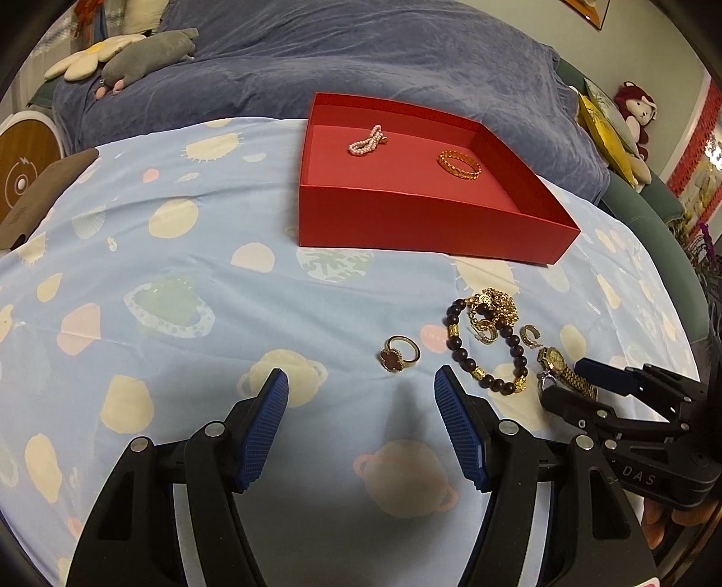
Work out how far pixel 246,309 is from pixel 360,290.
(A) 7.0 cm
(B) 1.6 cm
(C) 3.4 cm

(A) 7.0 cm

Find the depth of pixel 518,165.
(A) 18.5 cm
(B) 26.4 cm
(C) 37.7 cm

(B) 26.4 cm

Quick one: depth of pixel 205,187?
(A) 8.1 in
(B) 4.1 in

(A) 8.1 in

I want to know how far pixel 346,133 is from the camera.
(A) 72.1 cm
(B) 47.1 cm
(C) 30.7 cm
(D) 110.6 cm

(C) 30.7 cm

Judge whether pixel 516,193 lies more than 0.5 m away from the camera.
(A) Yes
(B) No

(B) No

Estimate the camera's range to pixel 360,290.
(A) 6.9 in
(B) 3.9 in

(A) 6.9 in

